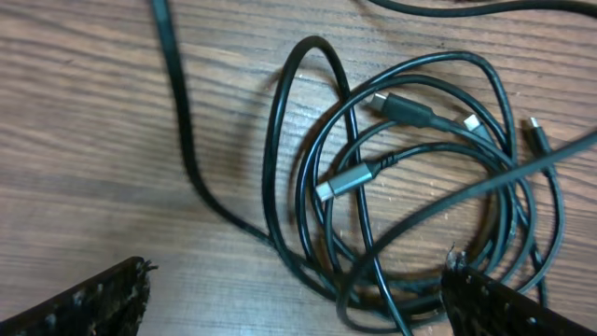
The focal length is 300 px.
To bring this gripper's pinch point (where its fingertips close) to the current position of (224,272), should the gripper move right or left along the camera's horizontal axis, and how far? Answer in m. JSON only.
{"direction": "left", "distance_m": 0.038}

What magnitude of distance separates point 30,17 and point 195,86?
0.256 ft

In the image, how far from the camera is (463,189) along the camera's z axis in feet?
0.579

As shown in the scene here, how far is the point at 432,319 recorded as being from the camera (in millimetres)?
174

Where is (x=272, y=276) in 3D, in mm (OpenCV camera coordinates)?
(-14, 57, 160)

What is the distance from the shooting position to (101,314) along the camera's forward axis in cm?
7.3

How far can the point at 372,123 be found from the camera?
6.61 inches

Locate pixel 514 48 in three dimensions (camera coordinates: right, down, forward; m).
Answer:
(0.131, -0.074, 0.183)

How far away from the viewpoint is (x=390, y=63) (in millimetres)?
169

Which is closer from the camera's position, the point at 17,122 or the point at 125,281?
the point at 125,281

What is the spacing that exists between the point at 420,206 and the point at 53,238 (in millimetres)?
189

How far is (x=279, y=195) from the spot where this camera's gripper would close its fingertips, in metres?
0.068

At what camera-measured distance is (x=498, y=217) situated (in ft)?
0.577

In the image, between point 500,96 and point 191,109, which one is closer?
point 191,109

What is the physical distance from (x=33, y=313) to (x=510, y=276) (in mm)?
222

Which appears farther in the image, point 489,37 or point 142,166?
point 489,37

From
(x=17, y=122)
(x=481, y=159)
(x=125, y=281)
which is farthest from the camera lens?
(x=481, y=159)

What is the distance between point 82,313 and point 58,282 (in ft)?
0.338

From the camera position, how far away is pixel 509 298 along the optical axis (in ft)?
0.226

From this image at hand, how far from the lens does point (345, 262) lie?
0.548ft

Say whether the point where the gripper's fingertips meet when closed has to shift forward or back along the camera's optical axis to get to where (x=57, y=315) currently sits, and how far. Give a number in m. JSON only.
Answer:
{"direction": "back", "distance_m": 0.035}

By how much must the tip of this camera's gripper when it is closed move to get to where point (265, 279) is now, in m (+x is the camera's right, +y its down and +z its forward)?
(-0.017, 0.025, 0.064)

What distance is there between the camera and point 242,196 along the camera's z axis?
15.7 centimetres

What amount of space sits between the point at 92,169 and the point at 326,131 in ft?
0.377

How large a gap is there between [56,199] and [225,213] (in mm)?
78

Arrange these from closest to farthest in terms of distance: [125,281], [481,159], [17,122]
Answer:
[125,281] < [17,122] < [481,159]

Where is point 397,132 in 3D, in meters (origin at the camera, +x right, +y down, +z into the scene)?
(0.055, -0.021, 0.171)
